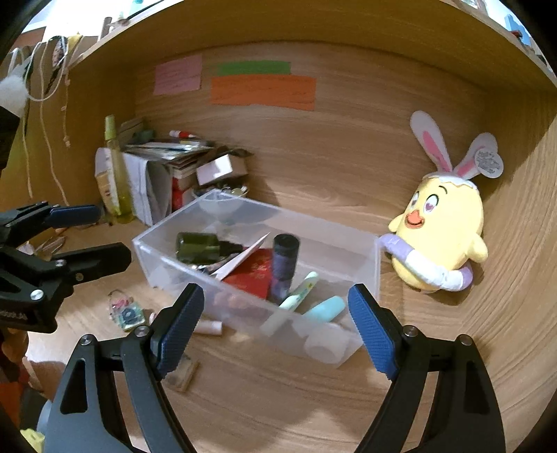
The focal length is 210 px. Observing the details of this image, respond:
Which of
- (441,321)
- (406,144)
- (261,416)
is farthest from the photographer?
(406,144)

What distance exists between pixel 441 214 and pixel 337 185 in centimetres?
20.3

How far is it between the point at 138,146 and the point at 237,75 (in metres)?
0.24

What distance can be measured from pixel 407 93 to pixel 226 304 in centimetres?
39.9

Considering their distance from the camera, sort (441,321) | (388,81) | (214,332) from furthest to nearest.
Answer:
(388,81), (441,321), (214,332)

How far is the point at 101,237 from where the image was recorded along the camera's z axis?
319mm

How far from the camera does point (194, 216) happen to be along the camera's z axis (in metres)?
0.30

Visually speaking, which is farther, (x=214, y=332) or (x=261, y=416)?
(x=214, y=332)

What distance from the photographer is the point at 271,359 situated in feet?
0.62

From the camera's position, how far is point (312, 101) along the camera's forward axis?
1.042 ft

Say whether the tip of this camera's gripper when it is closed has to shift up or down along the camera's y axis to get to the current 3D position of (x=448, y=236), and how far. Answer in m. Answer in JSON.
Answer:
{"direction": "up", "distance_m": 0.031}

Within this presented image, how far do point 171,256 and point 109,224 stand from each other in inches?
8.96

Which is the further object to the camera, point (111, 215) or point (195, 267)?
point (111, 215)

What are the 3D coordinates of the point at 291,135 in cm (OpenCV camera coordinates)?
(3.1, -17.3, 36.1)

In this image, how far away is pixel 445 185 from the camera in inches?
8.64

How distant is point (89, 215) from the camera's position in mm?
145

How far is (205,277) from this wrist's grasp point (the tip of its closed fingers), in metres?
0.08

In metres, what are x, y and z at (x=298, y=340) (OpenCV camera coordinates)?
(0.022, 0.097, 0.174)

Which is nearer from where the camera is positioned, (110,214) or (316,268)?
(316,268)

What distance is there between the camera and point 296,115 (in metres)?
0.34

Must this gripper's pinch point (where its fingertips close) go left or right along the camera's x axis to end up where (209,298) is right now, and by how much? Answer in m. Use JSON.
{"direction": "left", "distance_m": 0.065}

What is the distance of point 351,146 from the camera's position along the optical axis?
33.6 cm

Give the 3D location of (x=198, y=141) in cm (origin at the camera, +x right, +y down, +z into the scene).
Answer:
(-15.0, -17.8, 37.9)

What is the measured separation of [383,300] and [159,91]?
62.4 centimetres

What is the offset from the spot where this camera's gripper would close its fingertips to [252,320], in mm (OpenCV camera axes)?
(-21, 45, 56)

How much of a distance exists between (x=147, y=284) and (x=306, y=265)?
0.767ft

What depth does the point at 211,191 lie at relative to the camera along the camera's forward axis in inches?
12.75
